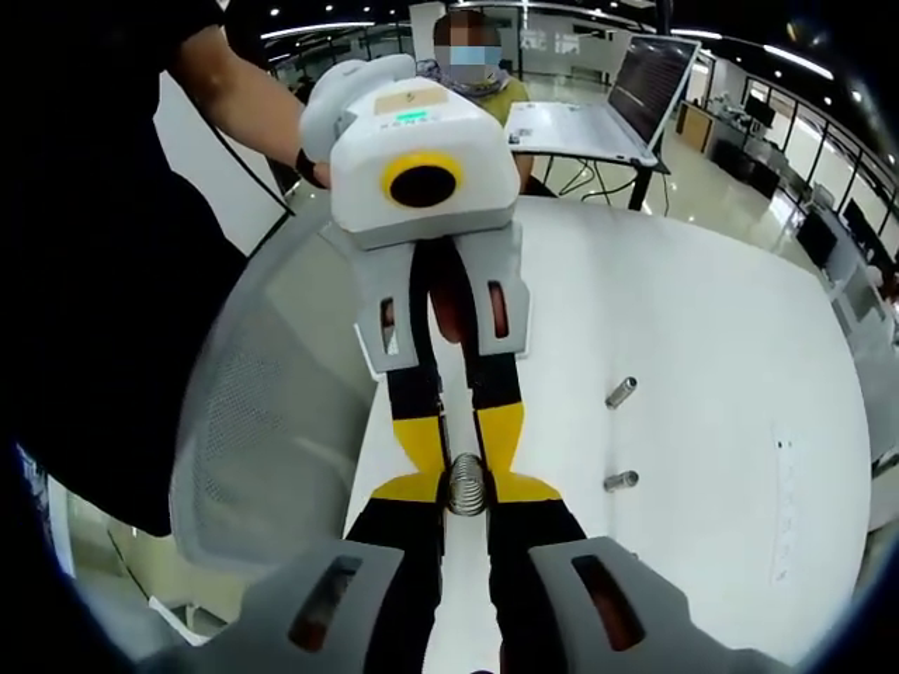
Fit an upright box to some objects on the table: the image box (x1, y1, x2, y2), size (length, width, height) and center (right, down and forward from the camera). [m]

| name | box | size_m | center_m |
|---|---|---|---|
| small metal cylinder | [604, 470, 639, 493] | [0.016, 0.012, 0.057] | [0.155, 0.135, 0.220] |

